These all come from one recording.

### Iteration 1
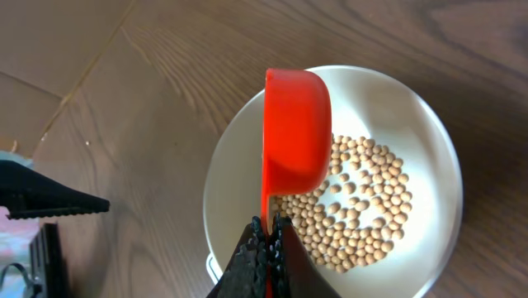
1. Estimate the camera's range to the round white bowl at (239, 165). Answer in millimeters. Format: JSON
{"answer_mm": 230}
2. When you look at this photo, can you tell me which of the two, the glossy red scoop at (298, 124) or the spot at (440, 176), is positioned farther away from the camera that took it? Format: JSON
{"answer": "spot at (440, 176)"}
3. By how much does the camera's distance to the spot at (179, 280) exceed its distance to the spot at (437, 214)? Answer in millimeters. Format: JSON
{"answer_mm": 174}
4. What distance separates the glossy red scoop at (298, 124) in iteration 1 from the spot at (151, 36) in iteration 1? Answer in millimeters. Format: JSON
{"answer_mm": 623}
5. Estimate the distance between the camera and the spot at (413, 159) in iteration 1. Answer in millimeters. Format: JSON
{"answer_mm": 185}

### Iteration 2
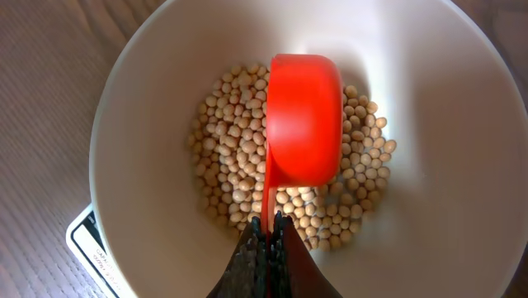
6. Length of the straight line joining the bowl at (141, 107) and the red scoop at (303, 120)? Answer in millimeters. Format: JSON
{"answer_mm": 73}

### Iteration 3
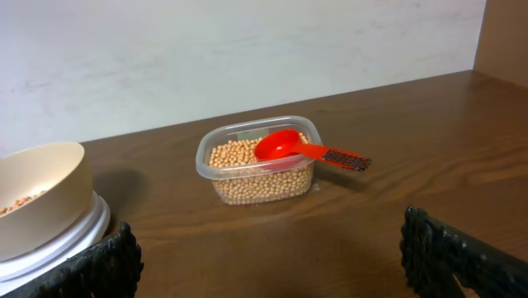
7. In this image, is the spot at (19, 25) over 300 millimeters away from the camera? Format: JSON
{"answer": true}
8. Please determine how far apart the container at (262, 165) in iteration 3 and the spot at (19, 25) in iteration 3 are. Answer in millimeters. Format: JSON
{"answer_mm": 552}
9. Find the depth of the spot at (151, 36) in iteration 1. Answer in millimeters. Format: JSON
{"answer_mm": 607}
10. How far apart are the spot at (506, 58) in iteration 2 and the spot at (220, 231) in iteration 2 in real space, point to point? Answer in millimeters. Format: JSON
{"answer_mm": 251}
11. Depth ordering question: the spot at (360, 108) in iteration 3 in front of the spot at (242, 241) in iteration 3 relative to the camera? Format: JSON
{"answer": false}
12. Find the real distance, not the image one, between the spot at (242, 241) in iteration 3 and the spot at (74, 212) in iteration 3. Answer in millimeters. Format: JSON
{"answer_mm": 199}
